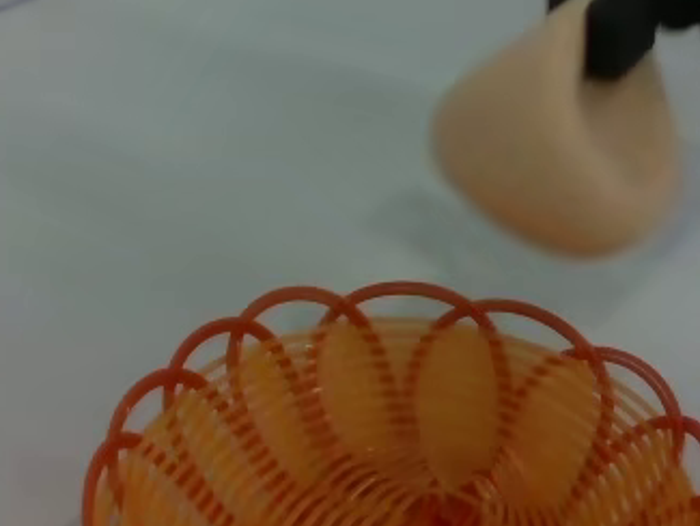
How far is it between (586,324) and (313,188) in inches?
4.91

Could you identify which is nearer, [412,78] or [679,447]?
[679,447]

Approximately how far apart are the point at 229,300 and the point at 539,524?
14.6 cm

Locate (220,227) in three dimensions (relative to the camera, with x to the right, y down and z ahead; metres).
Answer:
(-0.048, -0.013, 0.487)

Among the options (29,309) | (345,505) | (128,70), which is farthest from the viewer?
(128,70)

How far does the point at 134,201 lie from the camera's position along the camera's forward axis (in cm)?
49.1

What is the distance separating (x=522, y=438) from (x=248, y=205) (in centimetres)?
18.8

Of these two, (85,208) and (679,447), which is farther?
(85,208)

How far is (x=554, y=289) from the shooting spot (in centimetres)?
49.4

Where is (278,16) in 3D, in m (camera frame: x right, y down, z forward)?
(-0.039, -0.136, 0.721)

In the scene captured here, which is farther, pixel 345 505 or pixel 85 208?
pixel 85 208

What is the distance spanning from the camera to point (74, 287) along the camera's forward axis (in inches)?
16.85

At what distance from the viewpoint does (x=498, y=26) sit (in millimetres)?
777

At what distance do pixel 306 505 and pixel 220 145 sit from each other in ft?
0.843

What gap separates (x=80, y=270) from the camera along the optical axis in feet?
1.439

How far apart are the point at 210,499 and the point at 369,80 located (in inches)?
15.00

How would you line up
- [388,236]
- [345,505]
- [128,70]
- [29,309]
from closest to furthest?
[345,505] < [29,309] < [388,236] < [128,70]

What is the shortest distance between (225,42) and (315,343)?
13.84 inches

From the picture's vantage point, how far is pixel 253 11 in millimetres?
720

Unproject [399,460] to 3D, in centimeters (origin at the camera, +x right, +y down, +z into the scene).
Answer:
(1.3, 5.2, 34.6)

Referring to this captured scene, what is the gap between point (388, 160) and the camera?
0.573m

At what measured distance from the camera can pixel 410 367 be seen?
0.355m

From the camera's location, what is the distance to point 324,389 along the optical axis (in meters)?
0.343
